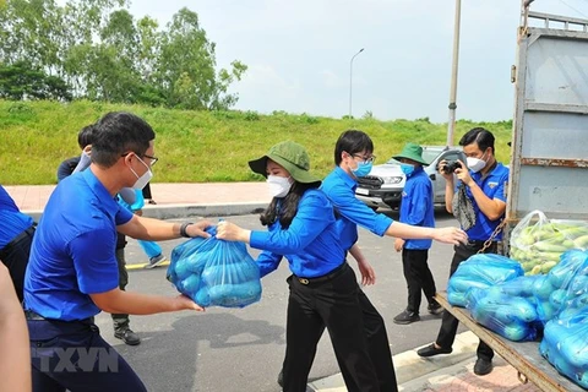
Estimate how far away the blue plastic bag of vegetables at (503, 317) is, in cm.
199.3
